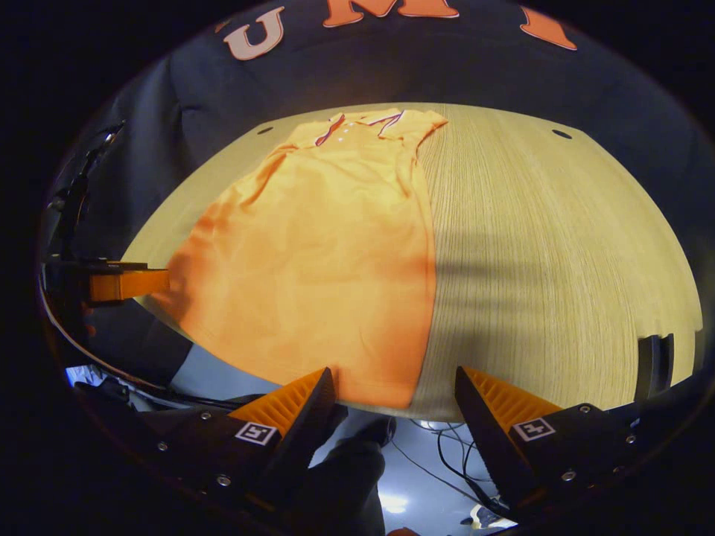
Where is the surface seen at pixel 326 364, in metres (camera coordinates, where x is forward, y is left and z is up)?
(0.153, 0.023, -0.075)

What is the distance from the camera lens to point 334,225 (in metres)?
0.23

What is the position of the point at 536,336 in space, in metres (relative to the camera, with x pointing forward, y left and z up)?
(0.130, -0.127, -0.056)

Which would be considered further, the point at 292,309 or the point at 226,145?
the point at 226,145

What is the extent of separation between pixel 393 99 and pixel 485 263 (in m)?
0.67

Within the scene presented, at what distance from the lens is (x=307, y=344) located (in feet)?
0.54

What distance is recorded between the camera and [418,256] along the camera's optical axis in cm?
19.3

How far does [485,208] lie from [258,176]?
0.30m

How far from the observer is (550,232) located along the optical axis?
179 millimetres

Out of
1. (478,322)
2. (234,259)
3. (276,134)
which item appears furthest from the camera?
(276,134)

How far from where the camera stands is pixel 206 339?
0.18 m

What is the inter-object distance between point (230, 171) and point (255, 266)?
346 mm

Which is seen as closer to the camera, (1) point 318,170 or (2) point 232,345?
(2) point 232,345

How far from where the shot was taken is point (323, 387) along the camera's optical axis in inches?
4.78

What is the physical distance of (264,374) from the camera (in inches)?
6.13

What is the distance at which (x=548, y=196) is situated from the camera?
20.8 cm

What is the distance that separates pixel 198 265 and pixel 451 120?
1.786 ft

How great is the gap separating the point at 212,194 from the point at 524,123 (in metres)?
0.70

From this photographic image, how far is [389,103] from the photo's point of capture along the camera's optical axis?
0.55 m

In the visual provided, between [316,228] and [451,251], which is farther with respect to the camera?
[316,228]

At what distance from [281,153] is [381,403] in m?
0.41

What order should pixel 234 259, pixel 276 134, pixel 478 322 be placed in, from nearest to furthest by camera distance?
1. pixel 478 322
2. pixel 234 259
3. pixel 276 134

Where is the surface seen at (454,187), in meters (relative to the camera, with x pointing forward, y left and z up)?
(0.243, -0.108, 0.105)
